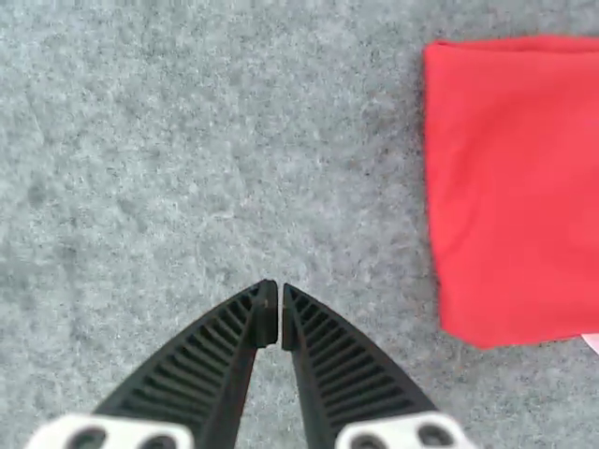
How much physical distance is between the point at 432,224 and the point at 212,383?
153mm

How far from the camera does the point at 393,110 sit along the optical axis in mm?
218

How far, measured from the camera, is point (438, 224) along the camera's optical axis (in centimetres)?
21.2

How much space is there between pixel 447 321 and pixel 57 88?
0.23 m

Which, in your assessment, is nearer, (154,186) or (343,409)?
(343,409)

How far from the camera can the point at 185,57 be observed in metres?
0.21

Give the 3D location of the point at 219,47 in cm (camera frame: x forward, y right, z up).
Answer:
(21.3, -4.5, 9.0)

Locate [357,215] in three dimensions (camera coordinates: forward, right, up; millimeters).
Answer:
(225, 26, 5)

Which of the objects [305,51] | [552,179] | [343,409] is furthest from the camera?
[305,51]

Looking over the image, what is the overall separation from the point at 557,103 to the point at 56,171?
24.4 cm

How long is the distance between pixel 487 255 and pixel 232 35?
0.17m

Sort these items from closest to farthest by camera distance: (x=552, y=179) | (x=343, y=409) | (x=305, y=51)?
(x=343, y=409) → (x=552, y=179) → (x=305, y=51)

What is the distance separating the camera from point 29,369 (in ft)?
0.75

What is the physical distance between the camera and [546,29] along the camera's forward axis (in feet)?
0.71

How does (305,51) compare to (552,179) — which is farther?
(305,51)

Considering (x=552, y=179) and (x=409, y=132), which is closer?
(x=552, y=179)

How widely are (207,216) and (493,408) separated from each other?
0.631 feet

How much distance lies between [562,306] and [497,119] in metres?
0.09

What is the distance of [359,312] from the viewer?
23.1 centimetres

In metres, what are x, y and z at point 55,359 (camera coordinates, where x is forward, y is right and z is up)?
(0.230, -0.137, -0.073)

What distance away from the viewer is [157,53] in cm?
21.3

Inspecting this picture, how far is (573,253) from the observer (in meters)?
0.20

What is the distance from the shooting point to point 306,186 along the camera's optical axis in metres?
0.22
